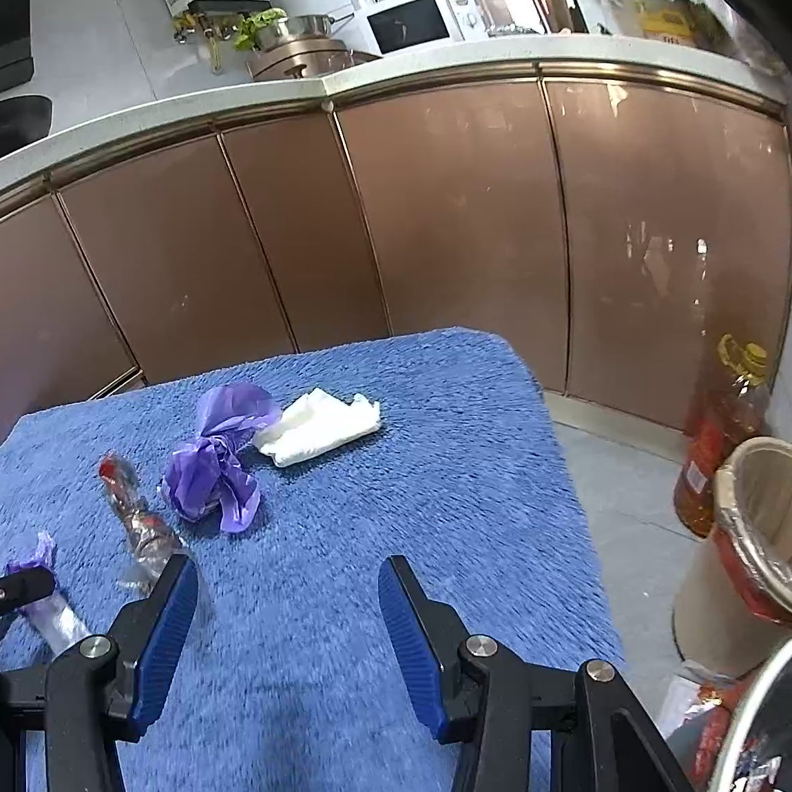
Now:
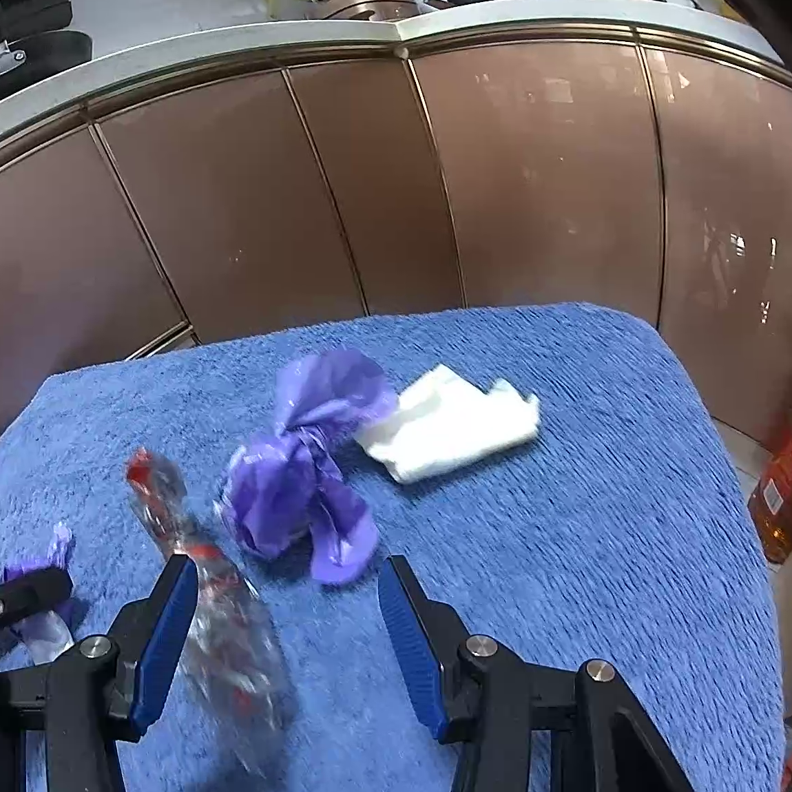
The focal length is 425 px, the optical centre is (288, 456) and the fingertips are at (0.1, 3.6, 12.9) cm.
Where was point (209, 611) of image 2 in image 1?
[153, 564]
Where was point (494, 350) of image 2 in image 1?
[363, 373]
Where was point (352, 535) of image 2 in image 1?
[248, 503]
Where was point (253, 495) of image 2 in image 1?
[179, 475]
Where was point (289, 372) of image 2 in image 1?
[203, 399]
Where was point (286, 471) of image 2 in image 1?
[198, 459]
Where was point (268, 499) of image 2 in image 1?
[188, 477]
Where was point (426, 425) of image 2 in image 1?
[302, 429]
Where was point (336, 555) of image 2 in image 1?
[238, 517]
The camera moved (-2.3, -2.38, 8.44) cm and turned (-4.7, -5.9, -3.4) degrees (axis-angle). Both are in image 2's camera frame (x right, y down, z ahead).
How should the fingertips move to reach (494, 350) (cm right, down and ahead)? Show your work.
Match in image 1: (363, 373)
Lens distortion: too large to triangulate
Depth ≈ 21.1 cm
Right of the camera ≈ 11.5 cm
Down from the camera ≈ -5.9 cm
Offset = (right, down, depth) - fingertips = (11.5, -5.9, 21.1) - (0.1, 3.6, 12.9) = (11.4, -9.5, 8.2) cm
Between the fingers? no
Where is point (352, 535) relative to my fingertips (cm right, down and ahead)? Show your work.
Match in image 1: (248, 503)
Lens distortion: small
With the camera's turn undone = (248, 503) rotated by (4.7, 5.9, 3.4) degrees = (290, 467)
Shift in y = 467 - 535 = -68 px
Pixels from centre = 467 - 456 = 11 px
Depth = (focal length · move down - pixels from centre · move ahead) / shift = (425 · (-2.38) - 11 · 8.44) / (-68) = (-1011.5 - 92.84) / (-68) = -1104.34 / (-68) = 16.2 cm
Right of the camera = (x - centre x) · depth / focal length = (352 - 288) · 16.2 / 425 = 2.4 cm
Down from the camera = (y - centre y) · depth / focal length = (535 - 456) · 16.2 / 425 = 3.0 cm
Offset = (right, down, depth) - fingertips = (2.4, 3.0, 16.2) - (0.1, 3.6, 12.9) = (2.3, -0.6, 3.3) cm
Between the fingers? no
